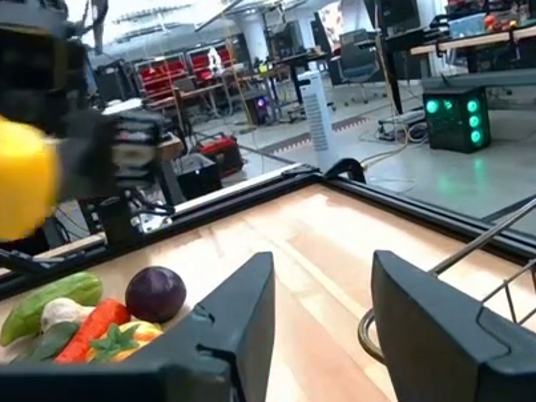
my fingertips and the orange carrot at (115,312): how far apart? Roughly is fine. Approximately 43 cm
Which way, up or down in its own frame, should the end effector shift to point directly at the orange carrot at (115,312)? Down
